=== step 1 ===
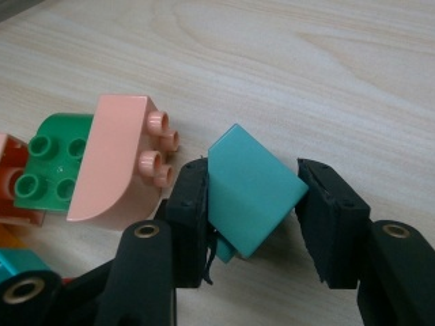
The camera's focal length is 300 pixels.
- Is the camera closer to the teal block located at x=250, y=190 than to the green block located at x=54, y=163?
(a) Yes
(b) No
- a
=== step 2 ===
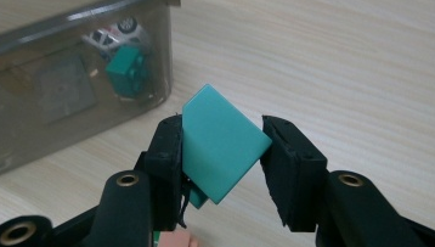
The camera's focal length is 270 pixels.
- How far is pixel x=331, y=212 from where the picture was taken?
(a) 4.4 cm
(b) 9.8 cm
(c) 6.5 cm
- c
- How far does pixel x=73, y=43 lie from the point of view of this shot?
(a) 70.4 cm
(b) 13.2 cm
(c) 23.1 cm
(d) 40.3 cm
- b
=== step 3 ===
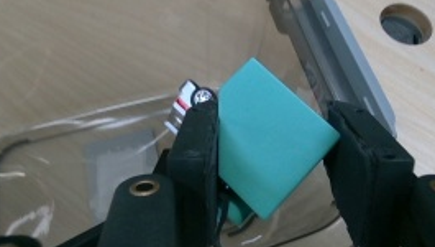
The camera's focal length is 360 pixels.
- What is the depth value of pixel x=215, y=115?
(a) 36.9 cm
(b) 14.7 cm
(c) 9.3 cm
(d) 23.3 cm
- c
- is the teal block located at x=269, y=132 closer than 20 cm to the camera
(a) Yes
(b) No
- a
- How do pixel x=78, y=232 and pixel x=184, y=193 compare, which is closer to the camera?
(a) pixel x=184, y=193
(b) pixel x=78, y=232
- a
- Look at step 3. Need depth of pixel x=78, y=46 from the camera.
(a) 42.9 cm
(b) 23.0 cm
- b
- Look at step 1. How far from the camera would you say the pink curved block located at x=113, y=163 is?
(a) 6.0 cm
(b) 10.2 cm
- b
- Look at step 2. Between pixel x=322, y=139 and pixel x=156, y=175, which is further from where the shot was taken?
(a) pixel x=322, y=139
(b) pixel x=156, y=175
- a
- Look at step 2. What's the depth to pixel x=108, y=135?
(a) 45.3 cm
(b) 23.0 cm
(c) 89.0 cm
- b
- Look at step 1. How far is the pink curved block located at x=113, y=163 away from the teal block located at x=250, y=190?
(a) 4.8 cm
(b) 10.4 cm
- a
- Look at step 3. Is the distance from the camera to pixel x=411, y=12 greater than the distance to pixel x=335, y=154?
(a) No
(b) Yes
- b
